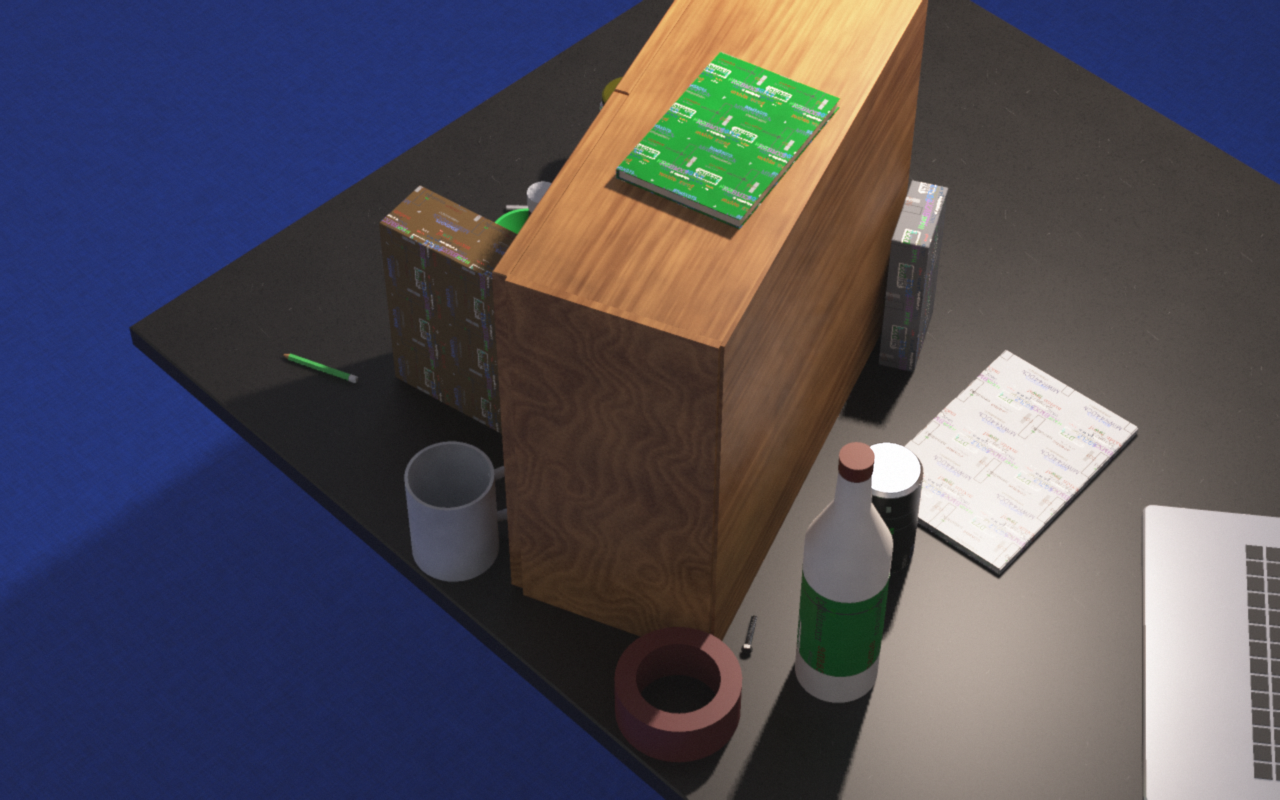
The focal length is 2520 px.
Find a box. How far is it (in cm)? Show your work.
Position in the image: (912, 275)
Endpoints: (900, 368), (923, 183)
Span in the image = sqrt((923 - 900)**2 + (368 - 183)**2) = 186 px
True span ~ 19.6 cm
Distance = focal length * true span / span in the image = 2520 * 19.6 / 186 = 265.5 cm
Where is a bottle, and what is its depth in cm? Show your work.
Position in the image: (844, 586)
Endpoints: (802, 567), (888, 577)
Span in the image = sqrt((888 - 802)**2 + (577 - 567)**2) = 87 px
True span ~ 7.4 cm
Distance = focal length * true span / span in the image = 2520 * 7.4 / 87 = 214.3 cm
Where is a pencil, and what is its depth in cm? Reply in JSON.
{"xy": [321, 367], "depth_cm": 255.0}
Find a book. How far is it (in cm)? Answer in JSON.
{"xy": [1010, 459], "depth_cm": 246.5}
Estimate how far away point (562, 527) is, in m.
2.263
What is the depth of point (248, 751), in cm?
334.9
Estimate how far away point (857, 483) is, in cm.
208.9
